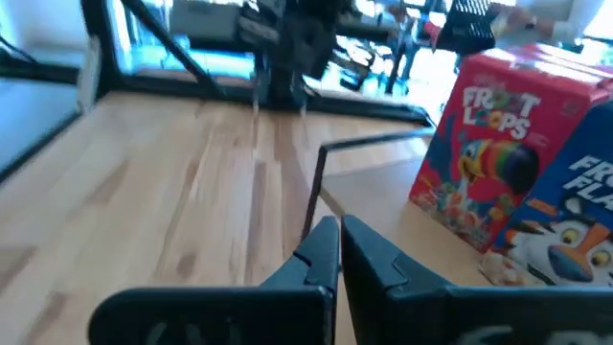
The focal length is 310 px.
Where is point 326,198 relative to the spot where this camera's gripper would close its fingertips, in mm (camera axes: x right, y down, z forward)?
(2, 3, 150)

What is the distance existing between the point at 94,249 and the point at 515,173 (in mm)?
406

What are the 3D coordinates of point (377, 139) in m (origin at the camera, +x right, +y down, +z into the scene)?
(0.059, -0.029, 0.275)

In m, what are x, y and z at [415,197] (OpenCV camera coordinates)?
(0.087, 0.021, 0.260)

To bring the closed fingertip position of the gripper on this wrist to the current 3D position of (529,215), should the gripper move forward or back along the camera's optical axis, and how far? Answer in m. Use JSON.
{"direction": "forward", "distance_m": 0.068}

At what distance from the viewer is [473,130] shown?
20.7 cm

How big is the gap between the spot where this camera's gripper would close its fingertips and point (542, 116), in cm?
14.7

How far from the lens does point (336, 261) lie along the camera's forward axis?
2.79 inches

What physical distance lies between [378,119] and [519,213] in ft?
2.020

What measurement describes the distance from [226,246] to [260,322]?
36.3 centimetres

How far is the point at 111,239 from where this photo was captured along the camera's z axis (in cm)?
35.8

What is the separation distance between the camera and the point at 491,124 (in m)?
0.197

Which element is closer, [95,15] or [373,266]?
[373,266]

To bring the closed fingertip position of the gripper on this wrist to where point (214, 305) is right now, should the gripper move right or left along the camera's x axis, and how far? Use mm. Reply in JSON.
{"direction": "left", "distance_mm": 22}

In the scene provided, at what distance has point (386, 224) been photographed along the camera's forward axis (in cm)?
23.6

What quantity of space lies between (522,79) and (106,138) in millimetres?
577

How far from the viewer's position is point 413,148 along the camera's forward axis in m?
0.677

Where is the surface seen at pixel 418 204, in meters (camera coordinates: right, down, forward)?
(0.089, 0.026, 0.259)

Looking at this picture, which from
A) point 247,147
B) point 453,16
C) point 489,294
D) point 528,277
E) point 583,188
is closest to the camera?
point 489,294

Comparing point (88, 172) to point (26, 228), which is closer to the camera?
point (26, 228)

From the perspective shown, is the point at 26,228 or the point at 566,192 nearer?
the point at 566,192

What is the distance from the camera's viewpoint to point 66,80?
2.170 feet

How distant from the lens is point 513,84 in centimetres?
18.3

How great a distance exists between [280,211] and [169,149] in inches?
9.00

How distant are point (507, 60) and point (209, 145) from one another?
473mm

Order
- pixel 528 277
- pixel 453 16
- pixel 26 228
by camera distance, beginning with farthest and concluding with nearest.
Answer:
pixel 453 16 → pixel 26 228 → pixel 528 277

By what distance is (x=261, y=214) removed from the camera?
17.09 inches
